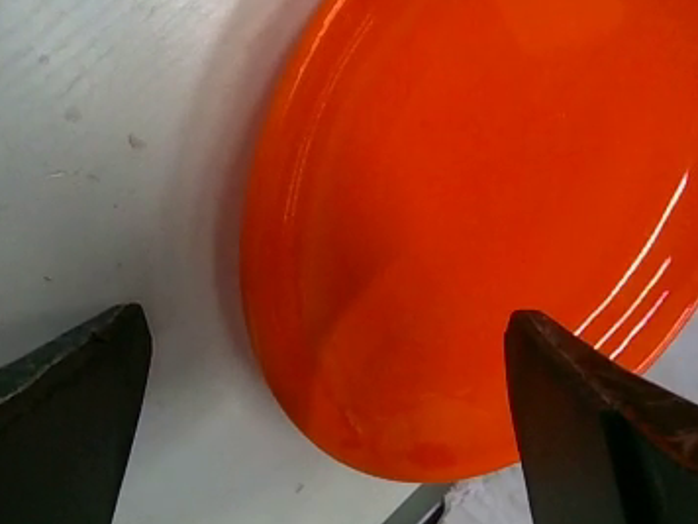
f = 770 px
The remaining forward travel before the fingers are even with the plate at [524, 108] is 2.1 inches.
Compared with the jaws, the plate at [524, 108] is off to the right.
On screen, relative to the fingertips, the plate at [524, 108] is higher.
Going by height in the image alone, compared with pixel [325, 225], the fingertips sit lower.
